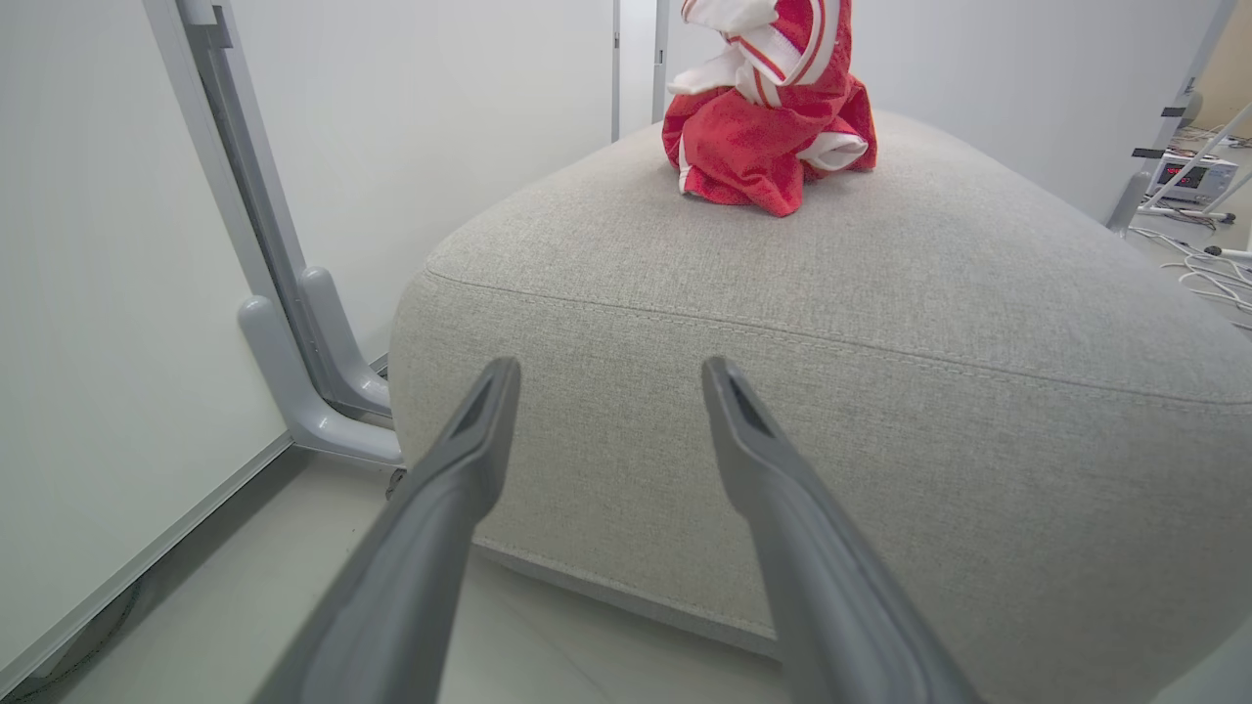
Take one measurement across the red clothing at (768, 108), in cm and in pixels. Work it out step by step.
Physical span: about 15.1 cm
Endpoints: (668, 108), (870, 108)
Span in pixels = 870 - 668 = 202 px
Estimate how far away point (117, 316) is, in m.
0.37
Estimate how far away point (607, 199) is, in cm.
36.7
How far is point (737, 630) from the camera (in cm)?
33.4
